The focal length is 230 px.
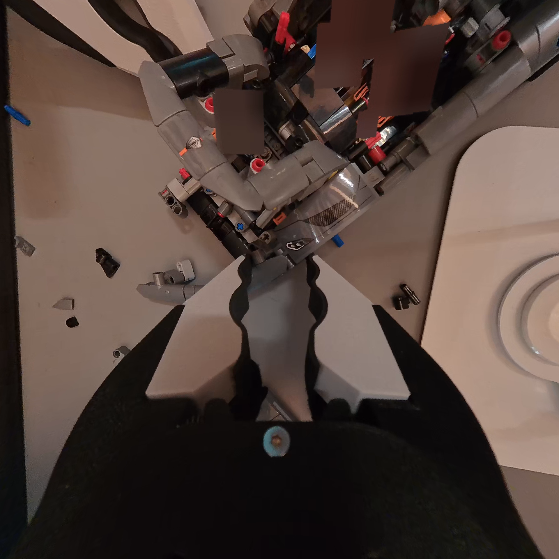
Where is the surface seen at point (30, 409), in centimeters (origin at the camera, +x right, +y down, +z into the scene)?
(-22.4, 11.7, 21.1)

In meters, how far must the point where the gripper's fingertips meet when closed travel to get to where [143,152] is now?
0.130

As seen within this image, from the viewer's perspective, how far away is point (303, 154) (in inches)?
4.09

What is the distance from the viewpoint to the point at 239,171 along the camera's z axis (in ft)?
0.418

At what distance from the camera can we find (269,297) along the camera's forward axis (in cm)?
17.7

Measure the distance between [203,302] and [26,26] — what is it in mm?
257

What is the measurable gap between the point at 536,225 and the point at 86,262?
1.057 feet

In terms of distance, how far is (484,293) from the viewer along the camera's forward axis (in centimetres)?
15.8

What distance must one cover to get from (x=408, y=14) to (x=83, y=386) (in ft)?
1.055

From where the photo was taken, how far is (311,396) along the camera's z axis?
0.595 ft

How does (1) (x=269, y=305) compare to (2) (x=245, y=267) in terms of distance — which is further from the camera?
(1) (x=269, y=305)

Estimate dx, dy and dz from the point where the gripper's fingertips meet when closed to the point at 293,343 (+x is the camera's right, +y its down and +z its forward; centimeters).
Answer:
(1.0, 6.4, 2.7)

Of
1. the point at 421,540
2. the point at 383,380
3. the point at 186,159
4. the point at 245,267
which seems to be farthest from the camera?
the point at 245,267

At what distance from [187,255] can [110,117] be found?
0.376ft

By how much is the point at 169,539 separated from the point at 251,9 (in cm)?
19.3

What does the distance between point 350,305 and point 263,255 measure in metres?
0.067

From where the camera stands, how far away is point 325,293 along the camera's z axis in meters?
0.100

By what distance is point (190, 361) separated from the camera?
7.1 centimetres

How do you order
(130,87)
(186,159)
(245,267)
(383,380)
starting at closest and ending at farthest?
(383,380), (186,159), (245,267), (130,87)

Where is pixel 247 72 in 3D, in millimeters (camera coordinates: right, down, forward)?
(-14, -92, 105)

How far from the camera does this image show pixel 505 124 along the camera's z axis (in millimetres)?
148

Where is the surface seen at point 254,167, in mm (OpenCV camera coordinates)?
(-12, -54, 113)

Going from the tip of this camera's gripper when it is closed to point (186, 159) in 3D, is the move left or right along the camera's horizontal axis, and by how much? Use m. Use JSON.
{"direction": "left", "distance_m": 0.036}

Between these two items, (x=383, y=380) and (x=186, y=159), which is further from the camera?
(x=186, y=159)

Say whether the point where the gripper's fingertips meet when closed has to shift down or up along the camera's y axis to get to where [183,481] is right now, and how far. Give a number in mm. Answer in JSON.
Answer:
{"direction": "down", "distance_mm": 53}

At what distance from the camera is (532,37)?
9.9 centimetres

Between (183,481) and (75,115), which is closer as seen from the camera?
(183,481)
